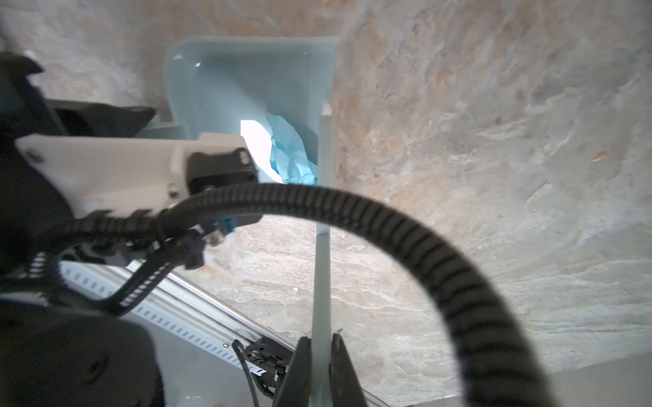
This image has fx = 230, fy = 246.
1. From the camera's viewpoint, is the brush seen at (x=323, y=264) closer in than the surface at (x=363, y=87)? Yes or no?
yes
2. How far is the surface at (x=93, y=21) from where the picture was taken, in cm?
That's 16 cm.
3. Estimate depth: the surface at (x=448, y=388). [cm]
Roughly 41 cm from the viewpoint.
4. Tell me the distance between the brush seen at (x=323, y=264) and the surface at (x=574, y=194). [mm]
The distance is about 243 mm.
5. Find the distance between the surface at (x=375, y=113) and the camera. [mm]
175 mm or so.
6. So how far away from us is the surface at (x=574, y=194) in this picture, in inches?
8 in from the camera.
